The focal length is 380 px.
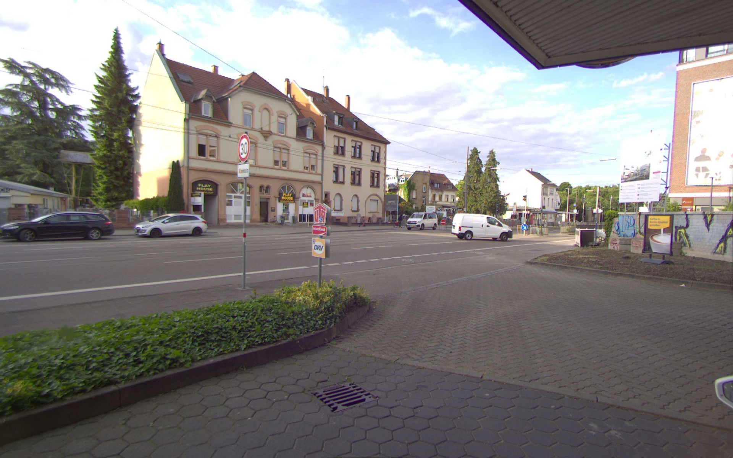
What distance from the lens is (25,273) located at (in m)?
9.29

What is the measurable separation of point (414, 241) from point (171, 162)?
2245 cm

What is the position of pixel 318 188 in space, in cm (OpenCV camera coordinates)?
(-606, -494, 4437)

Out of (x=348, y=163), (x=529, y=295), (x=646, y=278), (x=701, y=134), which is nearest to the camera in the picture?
(x=529, y=295)

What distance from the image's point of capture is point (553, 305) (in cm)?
686

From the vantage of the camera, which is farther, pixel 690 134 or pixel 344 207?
pixel 344 207

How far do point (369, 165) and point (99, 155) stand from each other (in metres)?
30.5

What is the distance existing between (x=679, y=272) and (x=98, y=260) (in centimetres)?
1640

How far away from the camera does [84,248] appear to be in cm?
1451

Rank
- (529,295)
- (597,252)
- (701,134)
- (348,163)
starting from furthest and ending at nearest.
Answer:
(348,163)
(701,134)
(597,252)
(529,295)

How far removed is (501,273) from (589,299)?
388 cm

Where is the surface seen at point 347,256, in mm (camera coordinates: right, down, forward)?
(-827, 940, 14667)

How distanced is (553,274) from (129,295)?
408 inches

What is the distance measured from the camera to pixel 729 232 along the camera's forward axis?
543 inches

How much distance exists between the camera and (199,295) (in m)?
7.45

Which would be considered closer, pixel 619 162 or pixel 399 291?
pixel 399 291

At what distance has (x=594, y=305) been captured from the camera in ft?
22.3

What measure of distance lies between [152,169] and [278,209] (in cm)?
1251

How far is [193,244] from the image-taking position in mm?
17314

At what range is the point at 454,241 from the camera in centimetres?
2314

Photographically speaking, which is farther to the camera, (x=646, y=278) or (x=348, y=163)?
(x=348, y=163)

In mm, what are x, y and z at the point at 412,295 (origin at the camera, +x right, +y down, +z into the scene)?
(926, 1311, 8094)

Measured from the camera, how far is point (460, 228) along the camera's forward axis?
2729cm
